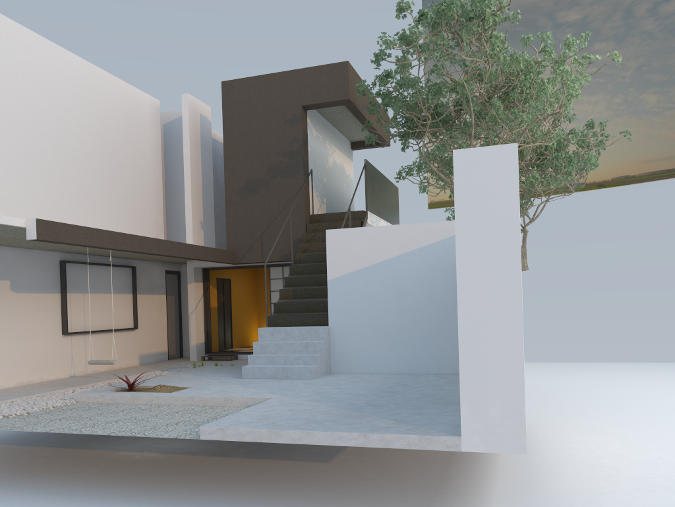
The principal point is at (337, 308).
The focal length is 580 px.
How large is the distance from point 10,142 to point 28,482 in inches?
221

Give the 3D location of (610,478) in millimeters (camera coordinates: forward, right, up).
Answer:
(5814, 2723, -1699)

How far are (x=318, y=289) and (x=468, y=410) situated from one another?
5638 millimetres

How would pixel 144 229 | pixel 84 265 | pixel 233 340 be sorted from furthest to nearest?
pixel 233 340, pixel 144 229, pixel 84 265

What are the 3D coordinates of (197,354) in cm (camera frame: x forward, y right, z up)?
(1268, -305, -99)

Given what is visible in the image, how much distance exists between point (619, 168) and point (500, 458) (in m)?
16.2

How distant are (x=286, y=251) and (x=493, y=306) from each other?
7.57 m

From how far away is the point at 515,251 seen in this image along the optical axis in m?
4.42

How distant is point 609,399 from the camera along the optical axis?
1035 cm

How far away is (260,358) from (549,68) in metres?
17.4

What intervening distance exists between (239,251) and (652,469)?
8.40 m

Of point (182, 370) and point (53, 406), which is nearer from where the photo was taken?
point (53, 406)

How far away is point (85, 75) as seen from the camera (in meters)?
10.8

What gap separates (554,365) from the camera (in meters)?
15.8

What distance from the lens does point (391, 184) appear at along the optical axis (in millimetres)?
13805

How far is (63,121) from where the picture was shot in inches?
403

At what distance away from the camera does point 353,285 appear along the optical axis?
900 centimetres

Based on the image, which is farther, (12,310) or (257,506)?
(12,310)

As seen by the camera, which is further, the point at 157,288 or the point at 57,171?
the point at 157,288

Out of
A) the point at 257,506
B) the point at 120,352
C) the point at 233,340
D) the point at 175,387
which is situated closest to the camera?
the point at 257,506

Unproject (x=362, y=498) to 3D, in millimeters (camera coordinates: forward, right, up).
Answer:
(5447, 231, -1777)

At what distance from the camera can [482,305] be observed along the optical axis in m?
4.50

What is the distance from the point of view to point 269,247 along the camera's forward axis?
11.7m
